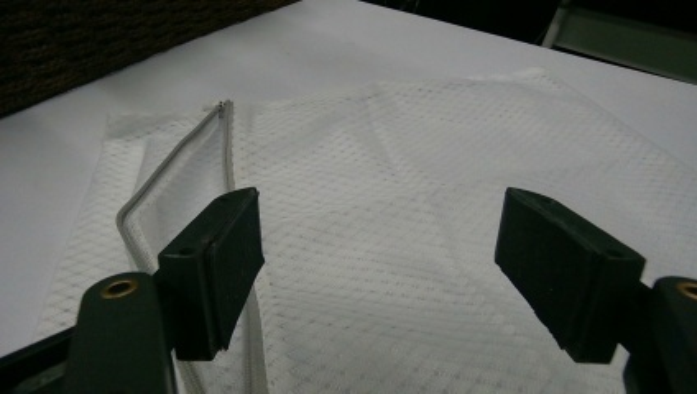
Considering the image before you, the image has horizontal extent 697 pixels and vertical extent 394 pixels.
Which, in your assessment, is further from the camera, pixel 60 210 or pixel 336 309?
pixel 60 210

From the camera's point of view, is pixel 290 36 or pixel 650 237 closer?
pixel 650 237

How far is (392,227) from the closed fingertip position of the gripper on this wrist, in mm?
93

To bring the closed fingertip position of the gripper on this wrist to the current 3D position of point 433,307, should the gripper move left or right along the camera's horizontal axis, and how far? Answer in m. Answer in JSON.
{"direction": "right", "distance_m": 0.031}

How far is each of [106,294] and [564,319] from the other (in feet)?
0.301

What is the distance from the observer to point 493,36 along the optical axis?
1.324 ft

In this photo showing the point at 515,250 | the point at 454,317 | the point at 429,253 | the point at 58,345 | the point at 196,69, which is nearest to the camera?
the point at 58,345

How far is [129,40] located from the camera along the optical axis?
1.057 ft

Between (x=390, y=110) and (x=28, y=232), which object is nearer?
(x=28, y=232)

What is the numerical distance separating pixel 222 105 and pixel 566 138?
0.261 metres

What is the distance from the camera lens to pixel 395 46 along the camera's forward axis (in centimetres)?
37.8

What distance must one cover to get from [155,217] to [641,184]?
1.003 feet

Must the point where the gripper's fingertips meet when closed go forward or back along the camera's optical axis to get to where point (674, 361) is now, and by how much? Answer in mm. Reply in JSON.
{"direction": "back", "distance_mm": 57}

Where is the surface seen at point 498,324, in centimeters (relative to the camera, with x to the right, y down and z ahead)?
(6.9, 5.9, 16.3)

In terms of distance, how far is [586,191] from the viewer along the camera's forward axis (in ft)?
0.748

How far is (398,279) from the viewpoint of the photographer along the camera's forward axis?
17.9 cm

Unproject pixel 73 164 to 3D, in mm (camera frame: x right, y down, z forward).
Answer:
(-184, -21, 238)

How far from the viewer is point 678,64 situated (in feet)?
4.007

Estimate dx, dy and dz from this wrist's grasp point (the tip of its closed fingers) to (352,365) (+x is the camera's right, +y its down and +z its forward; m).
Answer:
(-0.007, 0.064, 0.036)

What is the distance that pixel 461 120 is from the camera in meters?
0.278

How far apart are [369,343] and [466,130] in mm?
181

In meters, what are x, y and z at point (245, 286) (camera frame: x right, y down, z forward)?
(-0.026, 0.023, 0.090)

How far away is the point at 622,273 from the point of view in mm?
68

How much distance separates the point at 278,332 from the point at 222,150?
13.6 centimetres

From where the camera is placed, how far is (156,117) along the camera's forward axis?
0.902ft

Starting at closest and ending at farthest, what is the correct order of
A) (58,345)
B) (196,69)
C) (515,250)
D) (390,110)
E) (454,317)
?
(58,345), (515,250), (454,317), (390,110), (196,69)

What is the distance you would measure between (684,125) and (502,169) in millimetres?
178
